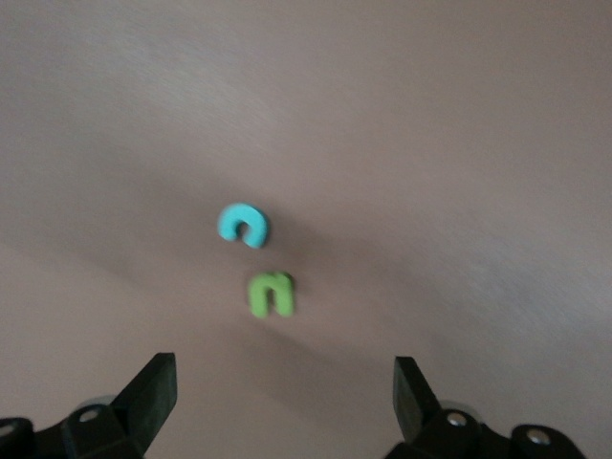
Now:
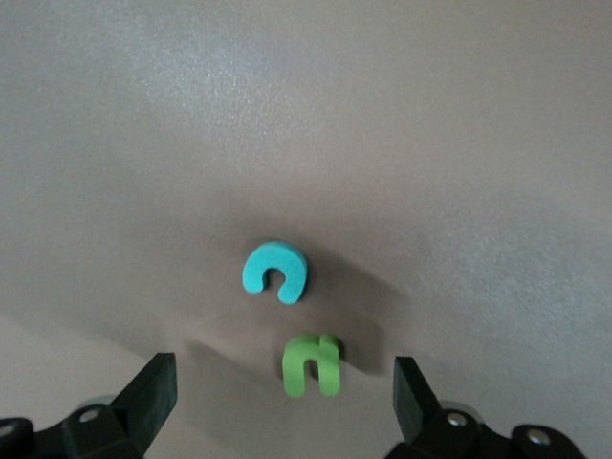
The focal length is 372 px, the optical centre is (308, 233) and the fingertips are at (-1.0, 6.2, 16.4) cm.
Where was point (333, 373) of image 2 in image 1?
[286, 299]
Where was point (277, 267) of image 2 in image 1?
[244, 219]
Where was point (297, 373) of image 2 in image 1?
[260, 298]
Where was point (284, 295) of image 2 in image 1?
[250, 241]
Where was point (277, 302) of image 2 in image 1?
[246, 248]
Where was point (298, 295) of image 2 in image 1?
[261, 243]
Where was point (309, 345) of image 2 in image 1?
[268, 278]
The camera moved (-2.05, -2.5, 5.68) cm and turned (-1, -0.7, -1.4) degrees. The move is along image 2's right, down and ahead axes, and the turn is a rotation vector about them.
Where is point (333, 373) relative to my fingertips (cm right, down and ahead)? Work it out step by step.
Match in image 1: (286, 299)
Lens distortion: small
Without the rotation = (286, 299) rotated by (1, 0.7, 1.4) degrees = (289, 292)
Shift in y = 292 - 373 = -81 px
Pixels from centre = 292 - 233 = 59 px
Depth = (focal length * move down - pixels from centre * move ahead) / shift = (372 * (-2.5) - 59 * 5.68) / (-81) = (-930 - 335.12) / (-81) = -1265.12 / (-81) = 15.6 cm
Right of the camera = (x - centre x) * depth / focal length = (333 - 308) * 15.6 / 372 = 1.0 cm
Down from the camera = (y - centre y) * depth / focal length = (373 - 233) * 15.6 / 372 = 5.9 cm
From the fingertips = (right, down, depth) - fingertips = (1.0, 5.9, 15.6) - (-1.0, 6.2, 16.4) = (2.0, -0.3, -0.8) cm
Between the fingers? maybe
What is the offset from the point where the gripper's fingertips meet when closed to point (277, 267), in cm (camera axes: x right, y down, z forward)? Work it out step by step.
Match in image 1: (244, 219)
Lens distortion: small
Without the rotation = (244, 219) rotated by (1, 0.7, 1.4) degrees = (249, 211)
Shift in y = 211 - 267 = -56 px
Pixels from centre = 211 - 233 = -22 px
Depth = (focal length * move down - pixels from centre * move ahead) / shift = (372 * (-2.5) - (-22) * 5.68) / (-56) = (-930 - (-124.96)) / (-56) = -805.04 / (-56) = 14.4 cm
Right of the camera = (x - centre x) * depth / focal length = (277 - 308) * 14.4 / 372 = -1.2 cm
Down from the camera = (y - centre y) * depth / focal length = (267 - 233) * 14.4 / 372 = 1.3 cm
From the fingertips = (right, down, depth) - fingertips = (-1.2, 1.3, 14.4) - (-1.0, 6.2, 16.4) = (-0.2, -4.9, -2.0) cm
Between the fingers? no
